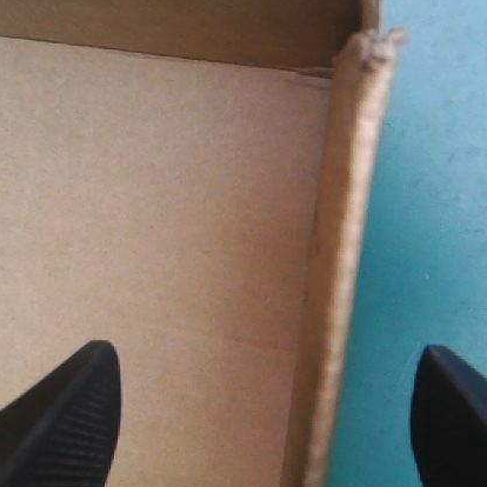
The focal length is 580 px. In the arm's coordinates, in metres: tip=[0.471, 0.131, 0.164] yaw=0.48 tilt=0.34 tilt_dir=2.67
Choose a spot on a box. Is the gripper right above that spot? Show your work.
Box: at (128, 159)
Going straight down, the gripper lands at: (307, 308)
Error right in the picture: about -0.063 m
Error up in the picture: about 0.050 m
Picture right, in the arm's axes = (cos(yaw), sin(yaw)) = (cos(0.48), sin(0.48)) = (0.887, 0.462)
Picture up, in the arm's axes = (-sin(yaw), cos(yaw)) = (-0.462, 0.887)
Move = error right * picture right + error up * picture up = -0.063 * (0.887, 0.462) + 0.050 * (-0.462, 0.887) = (-0.079, 0.015) m
Target = tip + move = (0.471, 0.131) + (-0.079, 0.015) = (0.392, 0.146) m
Distance to move = sqrt((-0.079)^2 + 0.015^2) = 0.080 m
Lined up (within 0.02 m)? 0.080 >= 0.02, so no
